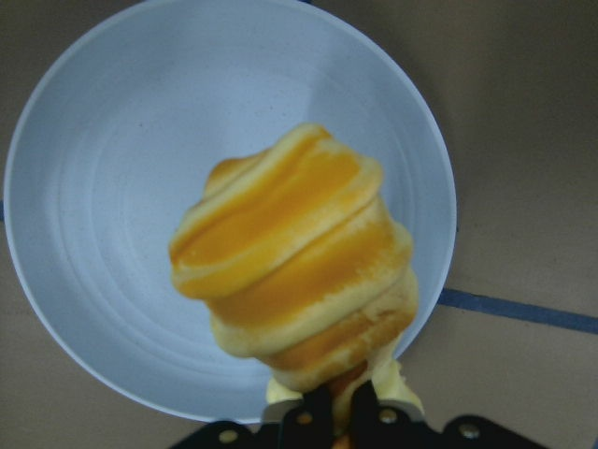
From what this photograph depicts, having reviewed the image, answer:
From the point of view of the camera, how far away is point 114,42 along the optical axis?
17.5 centimetres

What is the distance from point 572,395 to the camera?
10.36 inches

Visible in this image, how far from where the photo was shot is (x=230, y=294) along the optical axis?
0.112m

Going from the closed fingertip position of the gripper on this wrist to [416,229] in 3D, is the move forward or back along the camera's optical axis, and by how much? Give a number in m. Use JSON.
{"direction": "forward", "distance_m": 0.050}

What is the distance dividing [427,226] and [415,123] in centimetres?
5.0

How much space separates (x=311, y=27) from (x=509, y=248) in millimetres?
152

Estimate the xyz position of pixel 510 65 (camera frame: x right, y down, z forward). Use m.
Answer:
(0.099, -0.075, 0.204)

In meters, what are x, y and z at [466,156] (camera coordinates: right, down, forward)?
(0.083, -0.035, 0.216)

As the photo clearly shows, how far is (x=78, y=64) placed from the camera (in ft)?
0.575

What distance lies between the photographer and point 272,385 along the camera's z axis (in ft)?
0.416

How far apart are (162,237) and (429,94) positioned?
149mm

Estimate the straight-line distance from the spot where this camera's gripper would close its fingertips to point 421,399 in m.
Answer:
0.124

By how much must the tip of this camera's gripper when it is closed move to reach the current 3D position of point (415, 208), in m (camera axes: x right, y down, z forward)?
(0.043, -0.066, 0.049)

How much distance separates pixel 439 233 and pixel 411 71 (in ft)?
0.252

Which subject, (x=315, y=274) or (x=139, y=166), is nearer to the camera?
(x=315, y=274)

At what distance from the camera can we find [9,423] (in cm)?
25.2

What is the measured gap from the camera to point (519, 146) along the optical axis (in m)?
0.215

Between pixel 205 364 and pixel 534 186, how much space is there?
19.6 cm

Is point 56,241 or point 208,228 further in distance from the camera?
point 56,241

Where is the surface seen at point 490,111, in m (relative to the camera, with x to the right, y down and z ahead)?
(0.092, -0.055, 0.210)

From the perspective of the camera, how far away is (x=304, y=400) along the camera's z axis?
0.409 ft

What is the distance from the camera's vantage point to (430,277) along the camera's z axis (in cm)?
21.0

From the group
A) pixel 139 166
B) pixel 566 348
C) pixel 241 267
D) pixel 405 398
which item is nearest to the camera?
pixel 241 267

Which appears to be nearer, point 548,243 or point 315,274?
point 315,274

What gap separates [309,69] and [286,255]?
0.374 feet

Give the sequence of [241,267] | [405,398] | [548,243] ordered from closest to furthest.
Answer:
[241,267]
[405,398]
[548,243]

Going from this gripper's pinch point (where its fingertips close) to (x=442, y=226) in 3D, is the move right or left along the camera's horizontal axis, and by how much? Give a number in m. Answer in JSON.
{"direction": "right", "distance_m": 0.054}
